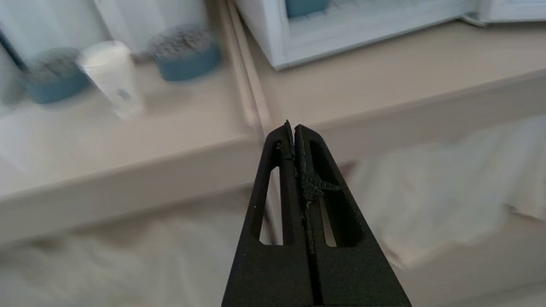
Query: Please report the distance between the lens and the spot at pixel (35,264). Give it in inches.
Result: Somewhere near 31.1 inches.
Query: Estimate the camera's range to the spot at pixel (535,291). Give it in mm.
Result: That's 1133 millimetres.
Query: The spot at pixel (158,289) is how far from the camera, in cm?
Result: It's 80.7 centimetres away.
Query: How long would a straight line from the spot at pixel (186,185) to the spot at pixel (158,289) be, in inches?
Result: approx 15.7 inches
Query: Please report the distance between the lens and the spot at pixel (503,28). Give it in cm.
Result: It's about 60.1 centimetres away.
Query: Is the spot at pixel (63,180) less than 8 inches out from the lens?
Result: no
